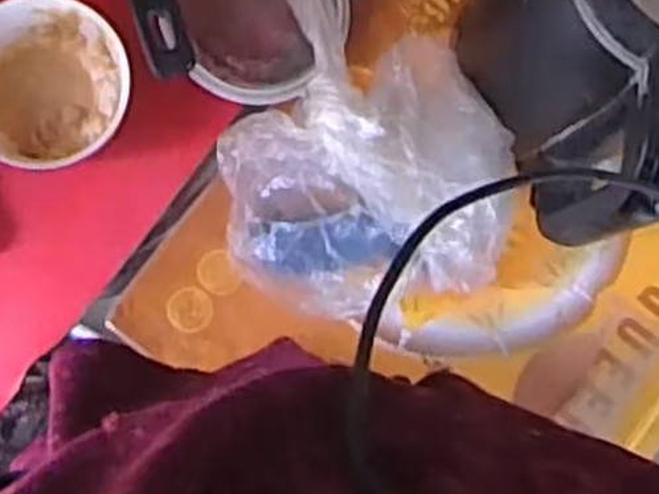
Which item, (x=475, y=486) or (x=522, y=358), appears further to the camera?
(x=522, y=358)

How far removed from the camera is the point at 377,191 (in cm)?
60.5

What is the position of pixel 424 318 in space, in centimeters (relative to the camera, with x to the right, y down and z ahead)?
(6.8, 5.1, 73.3)

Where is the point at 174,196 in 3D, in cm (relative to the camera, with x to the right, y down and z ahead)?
(-10.9, -3.5, 71.4)

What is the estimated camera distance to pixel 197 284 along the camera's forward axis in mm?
714

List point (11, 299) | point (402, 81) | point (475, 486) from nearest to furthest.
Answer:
point (475, 486)
point (402, 81)
point (11, 299)

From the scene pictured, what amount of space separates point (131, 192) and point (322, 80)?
18.4 centimetres

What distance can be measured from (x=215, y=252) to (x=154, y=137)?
91mm

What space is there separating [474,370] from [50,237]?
1.024 feet

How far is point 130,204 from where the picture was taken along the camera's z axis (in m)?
0.712

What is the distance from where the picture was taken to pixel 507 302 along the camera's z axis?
2.420 ft

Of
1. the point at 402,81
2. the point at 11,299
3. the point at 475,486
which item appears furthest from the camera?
the point at 11,299

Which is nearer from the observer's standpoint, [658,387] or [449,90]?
[449,90]

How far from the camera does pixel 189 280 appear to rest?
0.714 m

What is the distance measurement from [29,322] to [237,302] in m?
0.143

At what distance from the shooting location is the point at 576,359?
2.399 feet

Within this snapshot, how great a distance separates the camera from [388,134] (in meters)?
0.606

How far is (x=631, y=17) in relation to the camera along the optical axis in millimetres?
496

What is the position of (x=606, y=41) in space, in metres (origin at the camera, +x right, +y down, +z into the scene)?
(0.134, -0.099, 0.502)

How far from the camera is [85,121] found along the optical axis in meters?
0.703

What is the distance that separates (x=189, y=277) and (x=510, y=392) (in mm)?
241

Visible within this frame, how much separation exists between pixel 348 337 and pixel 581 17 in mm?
300
